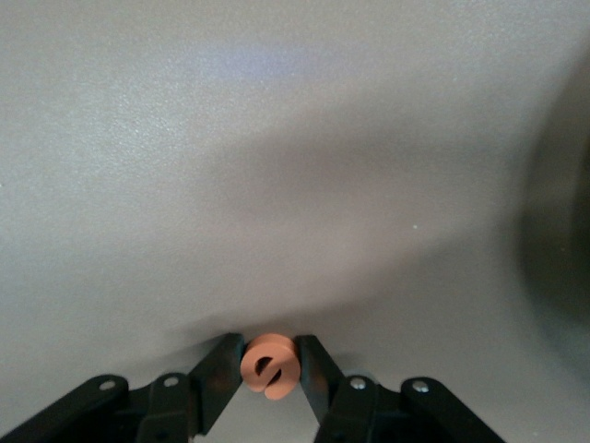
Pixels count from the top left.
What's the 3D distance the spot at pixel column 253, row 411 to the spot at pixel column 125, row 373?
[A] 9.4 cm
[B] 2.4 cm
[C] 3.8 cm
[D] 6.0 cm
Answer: [D]
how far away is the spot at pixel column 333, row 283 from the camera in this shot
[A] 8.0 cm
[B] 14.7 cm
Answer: [B]
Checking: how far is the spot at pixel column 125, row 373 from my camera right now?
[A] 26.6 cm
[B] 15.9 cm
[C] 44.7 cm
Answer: [B]
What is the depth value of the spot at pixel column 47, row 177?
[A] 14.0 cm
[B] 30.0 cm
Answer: [A]
